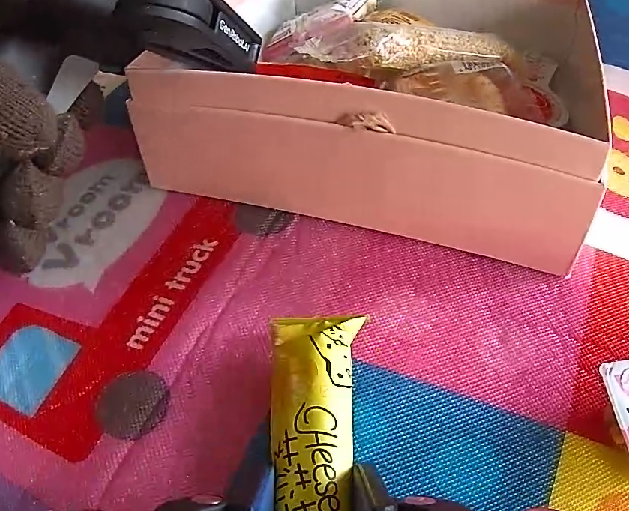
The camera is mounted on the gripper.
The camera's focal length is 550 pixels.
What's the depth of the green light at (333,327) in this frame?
Green light not visible.
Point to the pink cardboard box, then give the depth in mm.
(363,165), 218 millimetres
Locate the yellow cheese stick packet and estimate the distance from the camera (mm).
(310,457), 125 millimetres
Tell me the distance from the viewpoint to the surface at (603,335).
202 millimetres.
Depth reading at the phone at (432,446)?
No phone in this image.
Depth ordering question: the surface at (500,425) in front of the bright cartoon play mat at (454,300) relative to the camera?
Yes.
